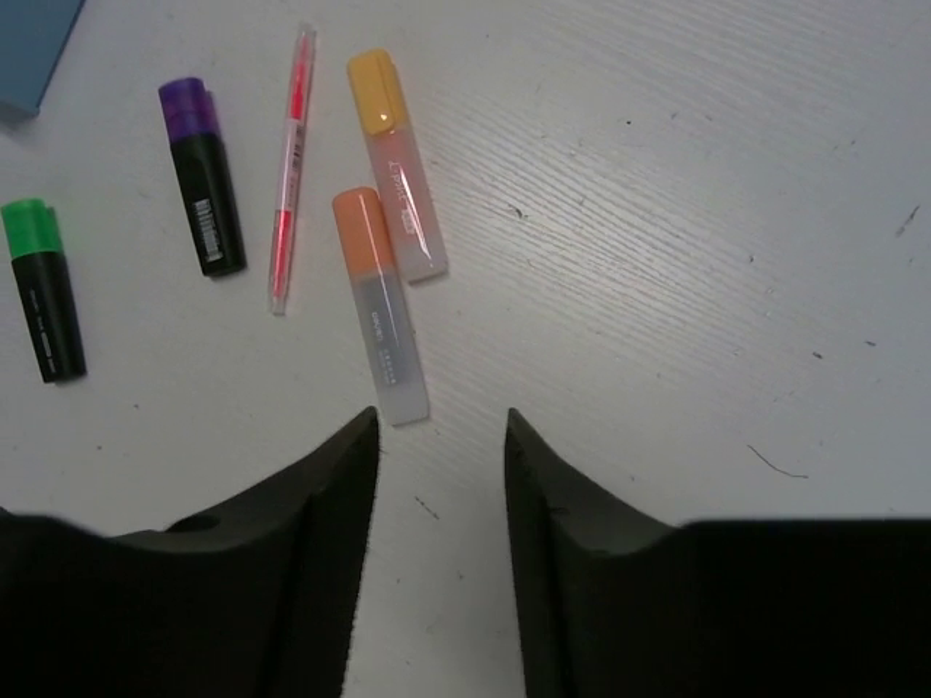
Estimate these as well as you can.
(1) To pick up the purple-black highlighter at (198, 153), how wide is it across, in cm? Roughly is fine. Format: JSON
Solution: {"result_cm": 3}
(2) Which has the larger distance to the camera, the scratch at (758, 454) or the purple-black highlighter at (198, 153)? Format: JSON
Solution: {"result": "purple-black highlighter"}
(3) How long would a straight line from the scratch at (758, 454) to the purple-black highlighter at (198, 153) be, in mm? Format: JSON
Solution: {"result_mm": 316}
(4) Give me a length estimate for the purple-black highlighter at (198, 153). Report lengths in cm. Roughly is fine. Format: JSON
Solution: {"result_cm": 11}
